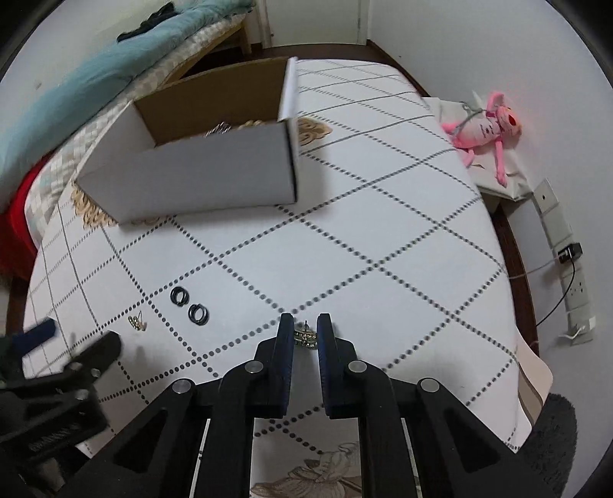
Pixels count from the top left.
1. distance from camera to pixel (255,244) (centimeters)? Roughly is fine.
That's 16 centimeters.
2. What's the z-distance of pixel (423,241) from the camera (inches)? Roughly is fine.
It's 6 inches away.
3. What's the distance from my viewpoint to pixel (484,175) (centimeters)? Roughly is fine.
The camera is 50 centimeters from pixel (484,175).
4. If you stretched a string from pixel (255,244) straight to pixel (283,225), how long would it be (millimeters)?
Estimated: 24 millimeters.
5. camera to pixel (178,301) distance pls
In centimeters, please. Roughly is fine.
About 14 centimeters.
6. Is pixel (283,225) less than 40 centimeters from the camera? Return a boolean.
True
